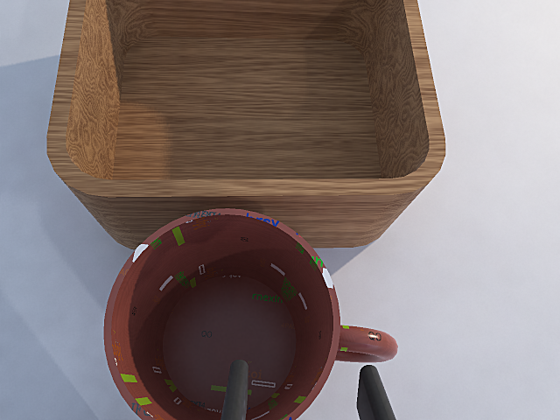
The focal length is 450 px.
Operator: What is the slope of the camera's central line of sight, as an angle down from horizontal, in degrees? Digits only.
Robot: 68
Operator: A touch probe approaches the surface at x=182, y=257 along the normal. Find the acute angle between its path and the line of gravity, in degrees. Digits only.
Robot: 88
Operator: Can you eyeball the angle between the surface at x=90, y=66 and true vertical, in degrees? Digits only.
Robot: 0
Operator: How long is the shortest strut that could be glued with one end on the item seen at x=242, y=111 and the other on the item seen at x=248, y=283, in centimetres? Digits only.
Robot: 0.9
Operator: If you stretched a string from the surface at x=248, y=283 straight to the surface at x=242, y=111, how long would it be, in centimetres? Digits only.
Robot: 10.9
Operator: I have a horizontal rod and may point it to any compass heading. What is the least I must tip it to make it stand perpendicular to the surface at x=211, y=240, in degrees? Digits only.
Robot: 1
